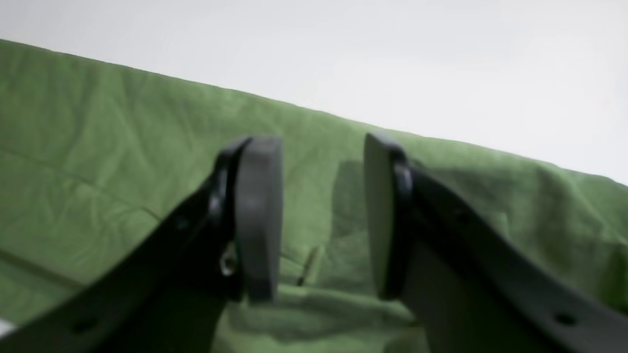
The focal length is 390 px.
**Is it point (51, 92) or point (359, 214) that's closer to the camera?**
Point (359, 214).

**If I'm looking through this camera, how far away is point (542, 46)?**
Approx. 0.239 m.

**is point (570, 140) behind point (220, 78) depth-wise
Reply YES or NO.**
NO.

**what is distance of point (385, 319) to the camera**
Approx. 0.201 m.

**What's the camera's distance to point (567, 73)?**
Approx. 0.232 m.

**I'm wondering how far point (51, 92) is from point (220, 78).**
Approx. 0.116 m.

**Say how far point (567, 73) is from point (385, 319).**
Approx. 0.181 m.

